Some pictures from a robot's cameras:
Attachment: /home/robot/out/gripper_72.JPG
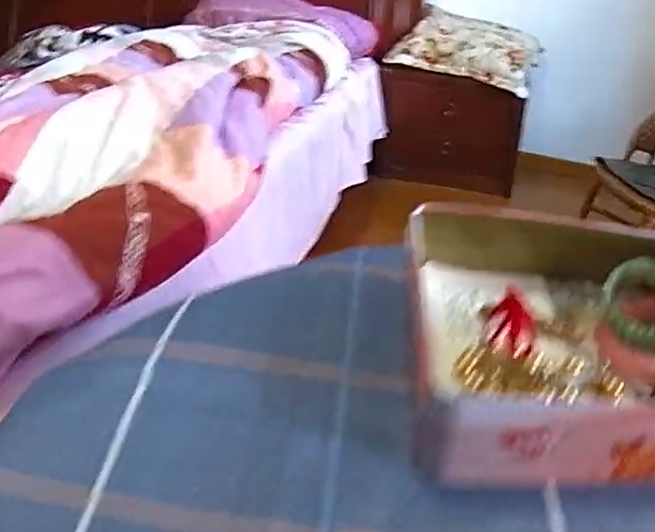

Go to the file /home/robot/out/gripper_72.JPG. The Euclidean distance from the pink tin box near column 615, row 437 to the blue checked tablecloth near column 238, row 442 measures 15cm.
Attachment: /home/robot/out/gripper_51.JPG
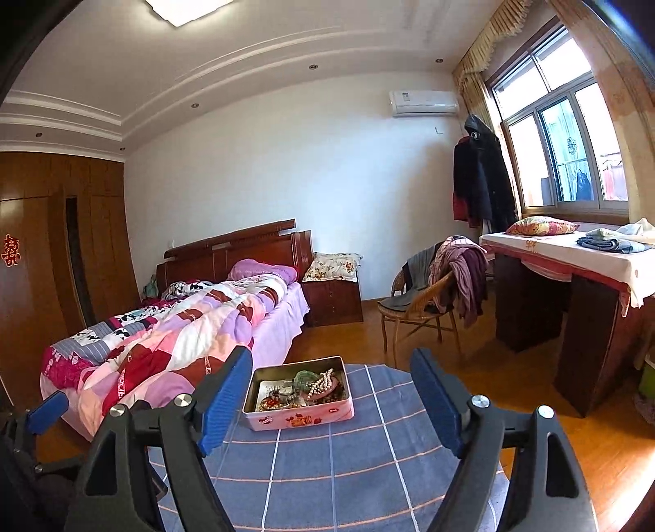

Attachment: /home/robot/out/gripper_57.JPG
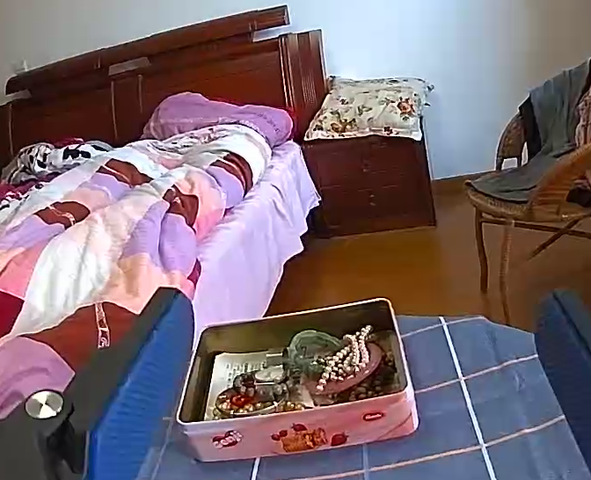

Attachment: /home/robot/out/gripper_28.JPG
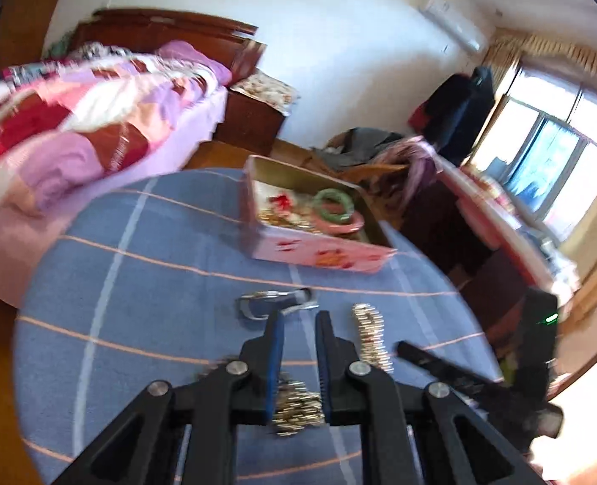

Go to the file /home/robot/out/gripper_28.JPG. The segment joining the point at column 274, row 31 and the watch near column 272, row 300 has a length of 244cm.
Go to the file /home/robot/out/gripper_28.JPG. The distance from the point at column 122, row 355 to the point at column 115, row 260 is 9cm.
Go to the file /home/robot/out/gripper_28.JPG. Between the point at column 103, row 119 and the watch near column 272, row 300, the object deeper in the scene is the point at column 103, row 119.
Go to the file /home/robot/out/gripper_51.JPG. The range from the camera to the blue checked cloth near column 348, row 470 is 29cm.
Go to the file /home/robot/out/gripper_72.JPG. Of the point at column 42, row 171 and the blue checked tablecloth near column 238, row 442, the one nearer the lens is the blue checked tablecloth near column 238, row 442.
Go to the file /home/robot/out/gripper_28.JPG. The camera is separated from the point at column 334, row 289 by 29cm.
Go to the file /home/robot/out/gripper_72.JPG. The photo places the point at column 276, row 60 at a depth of 134cm.
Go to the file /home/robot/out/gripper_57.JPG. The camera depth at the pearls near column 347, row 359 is 49cm.
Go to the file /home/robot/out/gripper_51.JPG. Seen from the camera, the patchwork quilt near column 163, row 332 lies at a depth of 101cm.
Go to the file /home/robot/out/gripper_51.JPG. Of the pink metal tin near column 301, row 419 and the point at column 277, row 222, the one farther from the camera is the point at column 277, row 222.
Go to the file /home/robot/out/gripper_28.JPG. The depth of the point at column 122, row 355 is 14cm.
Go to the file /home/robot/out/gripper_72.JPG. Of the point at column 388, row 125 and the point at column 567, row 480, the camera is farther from the point at column 388, row 125.
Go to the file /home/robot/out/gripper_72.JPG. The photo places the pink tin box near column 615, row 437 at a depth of 20cm.
